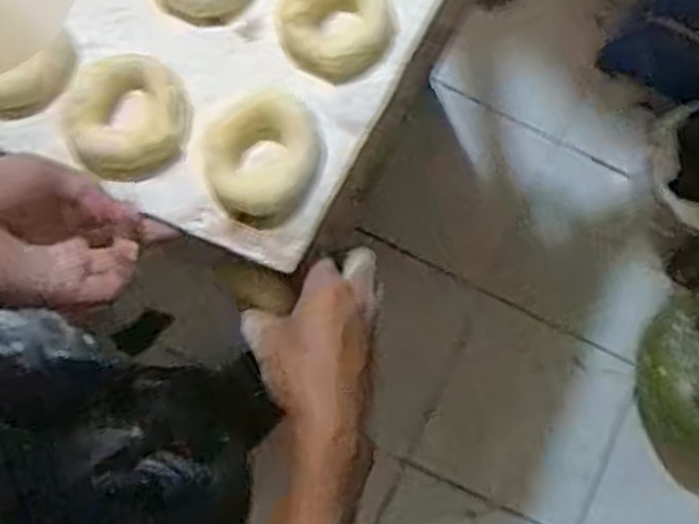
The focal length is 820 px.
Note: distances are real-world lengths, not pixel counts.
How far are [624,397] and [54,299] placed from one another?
112.5cm

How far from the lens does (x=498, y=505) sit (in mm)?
1401

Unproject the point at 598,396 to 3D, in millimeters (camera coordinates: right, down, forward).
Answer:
(429, 232, 1380)

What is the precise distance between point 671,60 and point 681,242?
0.311 metres

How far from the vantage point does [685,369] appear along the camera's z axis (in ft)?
3.900

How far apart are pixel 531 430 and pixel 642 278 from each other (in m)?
0.325

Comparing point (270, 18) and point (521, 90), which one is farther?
point (521, 90)

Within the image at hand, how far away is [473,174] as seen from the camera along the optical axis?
1.469m

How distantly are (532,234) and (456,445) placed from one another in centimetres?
38.6

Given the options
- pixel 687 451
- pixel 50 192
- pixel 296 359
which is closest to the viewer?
pixel 50 192

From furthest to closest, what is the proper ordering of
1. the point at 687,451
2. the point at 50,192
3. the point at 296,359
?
the point at 687,451, the point at 296,359, the point at 50,192

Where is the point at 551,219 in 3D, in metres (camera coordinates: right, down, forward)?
(0.363, -0.075, 1.428)

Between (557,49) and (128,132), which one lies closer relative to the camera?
(128,132)

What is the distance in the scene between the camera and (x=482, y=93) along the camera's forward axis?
1.460m

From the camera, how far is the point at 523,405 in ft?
4.623

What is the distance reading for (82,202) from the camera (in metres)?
0.461

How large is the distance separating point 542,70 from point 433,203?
31.4cm

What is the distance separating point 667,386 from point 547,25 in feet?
2.165

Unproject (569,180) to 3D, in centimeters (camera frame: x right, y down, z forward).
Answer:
(39.3, -14.5, 141.1)

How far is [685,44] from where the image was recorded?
4.174ft

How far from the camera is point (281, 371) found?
49.5cm

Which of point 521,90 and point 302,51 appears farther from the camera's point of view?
point 521,90

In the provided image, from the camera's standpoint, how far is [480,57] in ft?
4.770
